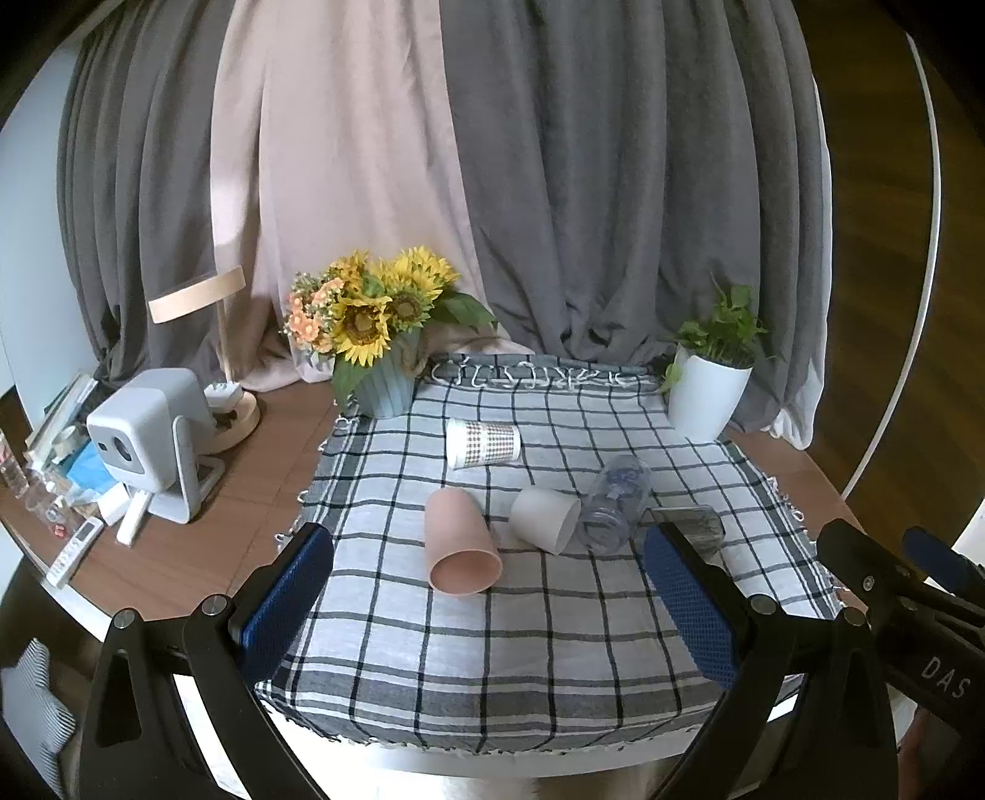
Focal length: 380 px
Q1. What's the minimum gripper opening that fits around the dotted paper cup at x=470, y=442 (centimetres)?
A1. approx. 5.7 centimetres

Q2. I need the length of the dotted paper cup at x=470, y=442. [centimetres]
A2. approx. 10.0 centimetres

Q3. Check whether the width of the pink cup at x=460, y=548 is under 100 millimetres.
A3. yes

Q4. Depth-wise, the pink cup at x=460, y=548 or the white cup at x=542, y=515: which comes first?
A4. the pink cup

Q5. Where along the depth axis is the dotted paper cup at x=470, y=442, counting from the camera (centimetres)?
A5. approx. 49.2 centimetres

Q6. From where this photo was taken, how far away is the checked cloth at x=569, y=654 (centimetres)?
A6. approx. 30.1 centimetres

